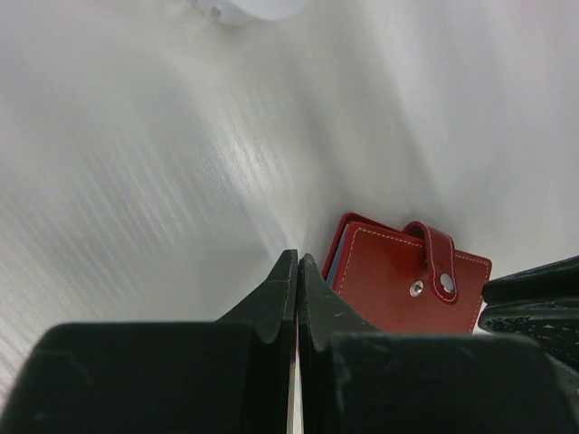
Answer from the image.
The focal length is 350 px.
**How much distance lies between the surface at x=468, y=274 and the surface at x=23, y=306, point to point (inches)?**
8.3 in

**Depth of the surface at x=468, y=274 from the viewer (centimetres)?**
20.0 cm

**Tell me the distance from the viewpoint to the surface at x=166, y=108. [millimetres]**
139 mm

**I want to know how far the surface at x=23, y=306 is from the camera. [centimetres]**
12.7 cm

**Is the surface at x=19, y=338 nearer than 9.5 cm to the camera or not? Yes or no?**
No

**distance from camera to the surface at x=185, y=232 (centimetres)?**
14.8 cm

